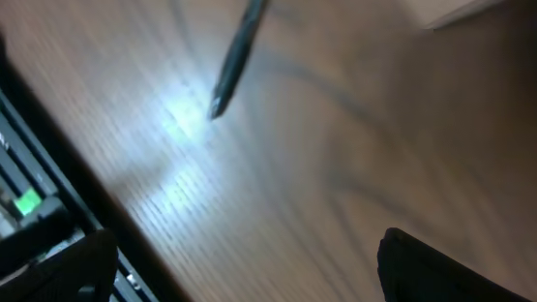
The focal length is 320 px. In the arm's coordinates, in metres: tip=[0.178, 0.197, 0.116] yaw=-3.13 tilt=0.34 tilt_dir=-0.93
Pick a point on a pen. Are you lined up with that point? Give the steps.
Pen: pixel (238, 55)
Where the gripper would land: (283, 162)
Offset right in the picture ≈ -0.032 m
Offset up in the picture ≈ 0.072 m
Picture right, in the arm's axes = (cos(yaw), sin(yaw)) = (cos(-3.13), sin(-3.13)) = (-1.000, -0.012)
Picture up, in the arm's axes = (-sin(yaw), cos(yaw)) = (0.012, -1.000)
Move = offset right · picture right + offset up · picture up = -0.032 · (-1.000, -0.012) + 0.072 · (0.012, -1.000) = (0.033, -0.072) m
Goal = tip + move = (0.178, 0.197) + (0.033, -0.072) = (0.211, 0.125) m
Length of the move = √(0.033² + (-0.072)²) = 0.079 m
Lined up (within 0.02 m)? 0.079 ≥ 0.02, so no
